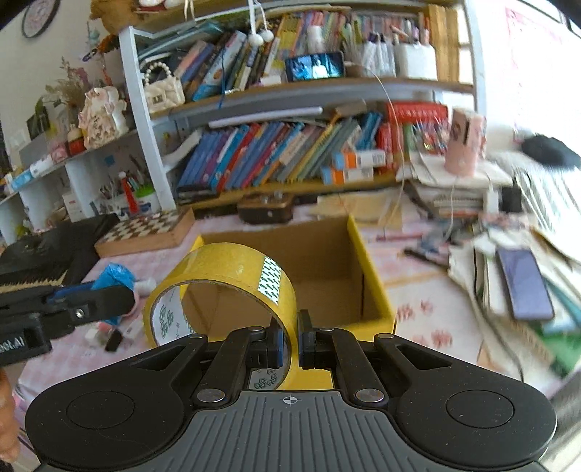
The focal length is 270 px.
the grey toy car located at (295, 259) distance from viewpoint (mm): Not found.
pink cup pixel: (463, 145)
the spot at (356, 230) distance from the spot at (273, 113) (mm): 485
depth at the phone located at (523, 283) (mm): 289
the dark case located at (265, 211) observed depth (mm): 643
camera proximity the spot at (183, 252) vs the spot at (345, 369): spot at (345, 369)
